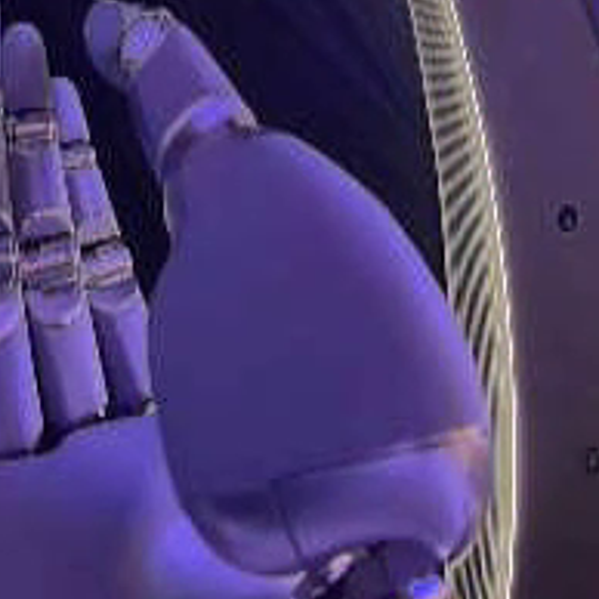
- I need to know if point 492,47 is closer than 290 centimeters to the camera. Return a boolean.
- True
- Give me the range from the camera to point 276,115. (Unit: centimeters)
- Depth: 102.0 centimeters.
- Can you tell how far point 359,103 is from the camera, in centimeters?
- About 134.1 centimeters from the camera.
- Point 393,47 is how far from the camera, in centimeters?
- Looks like 164.2 centimeters.
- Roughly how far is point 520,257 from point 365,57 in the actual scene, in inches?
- Looks like 33.0 inches.
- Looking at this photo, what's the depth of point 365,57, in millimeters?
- Estimated at 1436 millimeters.
